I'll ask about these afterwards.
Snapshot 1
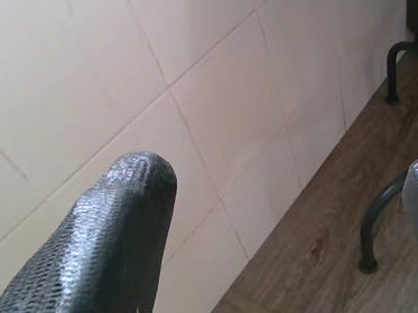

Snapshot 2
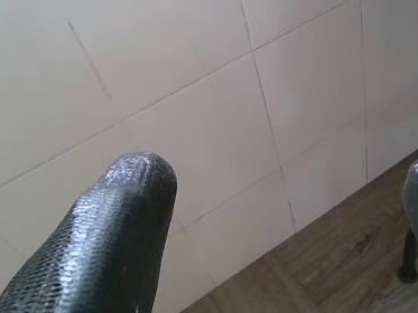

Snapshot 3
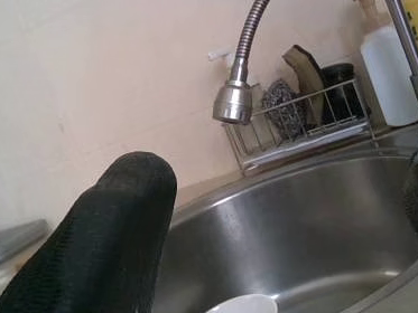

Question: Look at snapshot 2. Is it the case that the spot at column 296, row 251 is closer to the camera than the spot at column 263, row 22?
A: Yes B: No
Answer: B

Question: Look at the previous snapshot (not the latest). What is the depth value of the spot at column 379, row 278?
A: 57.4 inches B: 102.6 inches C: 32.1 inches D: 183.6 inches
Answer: C

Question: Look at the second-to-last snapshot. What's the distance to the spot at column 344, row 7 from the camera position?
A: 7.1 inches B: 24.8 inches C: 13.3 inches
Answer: B

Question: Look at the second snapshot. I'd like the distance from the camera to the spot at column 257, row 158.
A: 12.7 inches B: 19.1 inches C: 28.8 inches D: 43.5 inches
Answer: C

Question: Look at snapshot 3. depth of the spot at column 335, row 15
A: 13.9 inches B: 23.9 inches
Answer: B

